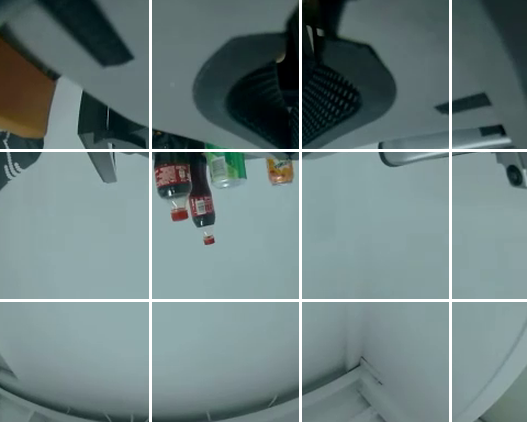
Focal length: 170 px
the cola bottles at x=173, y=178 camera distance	258 millimetres
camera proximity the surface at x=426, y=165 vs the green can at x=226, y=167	The green can at x=226, y=167
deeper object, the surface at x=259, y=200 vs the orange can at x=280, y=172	The surface at x=259, y=200
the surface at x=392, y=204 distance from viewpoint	710 millimetres
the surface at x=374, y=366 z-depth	767 millimetres
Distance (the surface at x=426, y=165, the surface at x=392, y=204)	264 millimetres
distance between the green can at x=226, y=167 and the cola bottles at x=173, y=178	89 millimetres
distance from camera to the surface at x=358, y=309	916 millimetres
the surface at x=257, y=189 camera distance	827 millimetres
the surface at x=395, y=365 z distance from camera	598 millimetres
